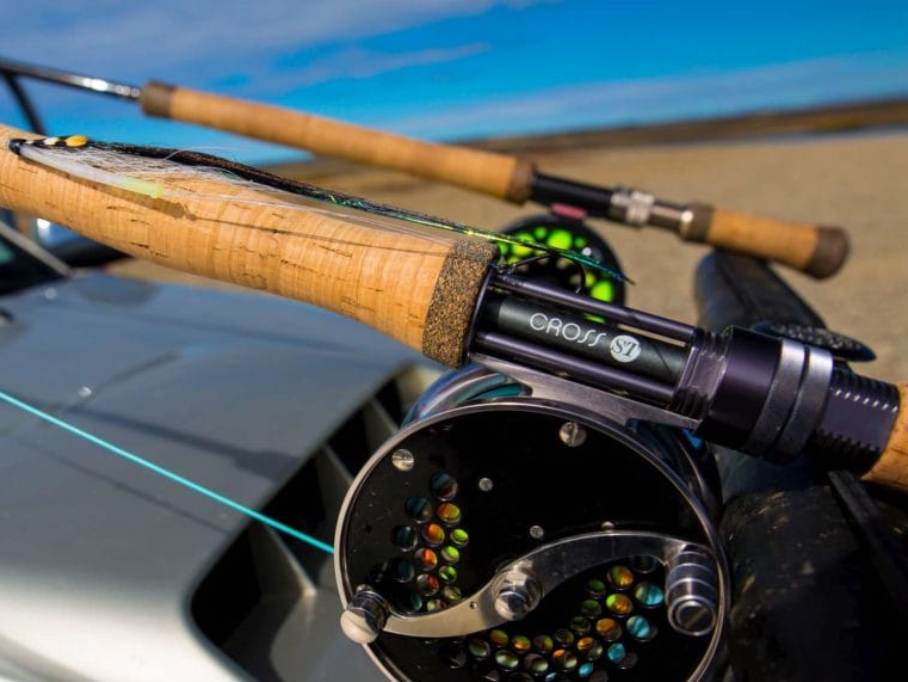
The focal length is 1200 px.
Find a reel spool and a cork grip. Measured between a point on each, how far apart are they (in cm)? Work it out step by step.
Reel spool: pixel (533, 565), depth: about 32.0 cm
Cork grip: pixel (123, 215), depth: about 36.9 cm
Difference in the image plane: about 15.4 cm
Depth difference = 36.9 - 32.0 = 4.9 cm
Distance = sqrt(difference in the image plane^2 + depth difference^2) = sqrt(15.4^2 + 4.9^2) = 16.2 cm
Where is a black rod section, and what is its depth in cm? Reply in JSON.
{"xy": [572, 366], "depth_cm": 30.5}
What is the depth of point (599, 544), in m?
0.313
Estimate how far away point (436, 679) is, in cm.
35.5
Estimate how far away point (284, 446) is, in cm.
53.9
